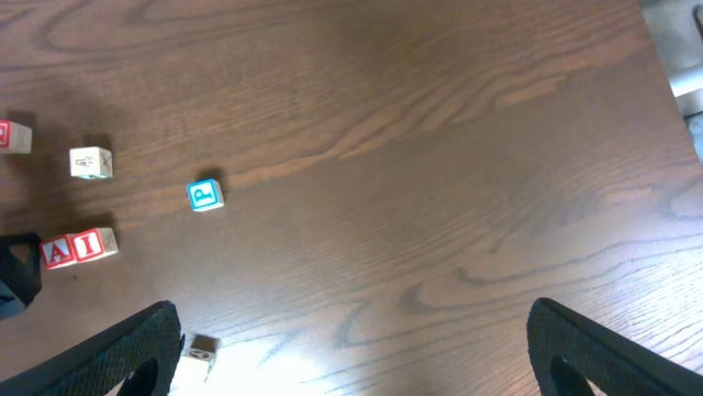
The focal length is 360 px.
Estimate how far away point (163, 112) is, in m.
0.433
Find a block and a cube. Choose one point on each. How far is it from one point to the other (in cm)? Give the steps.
Block: at (91, 158), depth ~ 39.0 cm
Cube: at (20, 142), depth ~ 39.7 cm
Offset across the image ~ 8.7 cm
Depth offset = 39.7 - 39.0 = 0.7 cm
Distance = sqrt(offset across the image**2 + depth offset**2) = sqrt(8.7**2 + 0.7**2) = 8.7 cm
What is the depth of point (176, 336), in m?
0.096
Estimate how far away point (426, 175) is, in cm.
46.5
